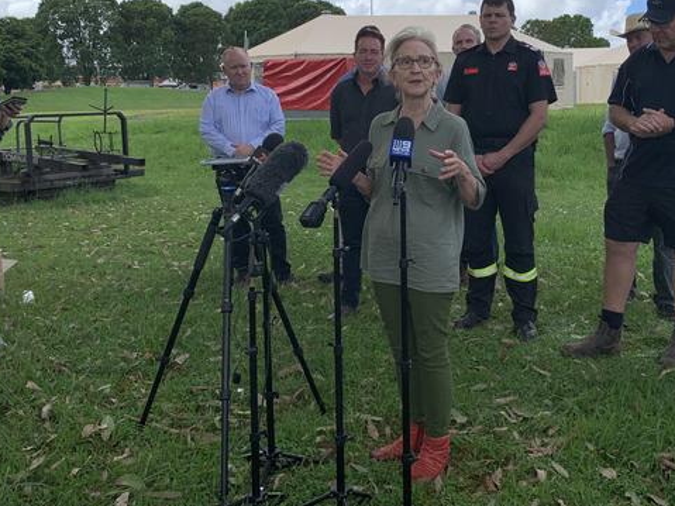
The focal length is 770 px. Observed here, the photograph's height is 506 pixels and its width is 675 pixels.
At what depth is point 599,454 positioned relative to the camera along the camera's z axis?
382cm

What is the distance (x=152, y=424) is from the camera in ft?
13.9

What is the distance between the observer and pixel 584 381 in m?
4.68

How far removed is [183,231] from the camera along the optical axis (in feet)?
32.2

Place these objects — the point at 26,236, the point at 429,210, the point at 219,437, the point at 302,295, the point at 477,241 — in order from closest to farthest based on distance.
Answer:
the point at 429,210
the point at 219,437
the point at 477,241
the point at 302,295
the point at 26,236

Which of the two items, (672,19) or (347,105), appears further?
(347,105)

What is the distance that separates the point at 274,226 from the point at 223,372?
398 centimetres

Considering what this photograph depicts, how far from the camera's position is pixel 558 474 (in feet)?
11.9

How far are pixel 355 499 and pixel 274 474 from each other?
0.44 meters

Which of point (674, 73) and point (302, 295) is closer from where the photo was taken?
point (674, 73)

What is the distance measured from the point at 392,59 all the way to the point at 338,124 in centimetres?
291

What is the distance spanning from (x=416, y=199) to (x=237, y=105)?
375cm

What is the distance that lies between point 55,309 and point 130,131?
1747cm

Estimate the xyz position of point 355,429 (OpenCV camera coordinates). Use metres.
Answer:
(0.10, 0.95, 4.13)

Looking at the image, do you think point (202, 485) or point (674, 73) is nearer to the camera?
point (202, 485)

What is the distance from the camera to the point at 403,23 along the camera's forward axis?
2766 centimetres

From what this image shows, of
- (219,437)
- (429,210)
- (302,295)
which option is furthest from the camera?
(302,295)

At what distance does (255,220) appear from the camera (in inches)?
118

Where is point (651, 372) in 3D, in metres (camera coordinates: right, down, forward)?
(1.98, 0.75, 4.79)

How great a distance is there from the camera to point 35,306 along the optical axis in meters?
6.46

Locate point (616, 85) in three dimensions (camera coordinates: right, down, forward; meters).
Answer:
(1.84, -1.10, 5.02)

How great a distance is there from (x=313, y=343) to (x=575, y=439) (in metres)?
2.14

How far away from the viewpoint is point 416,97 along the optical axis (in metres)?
3.41
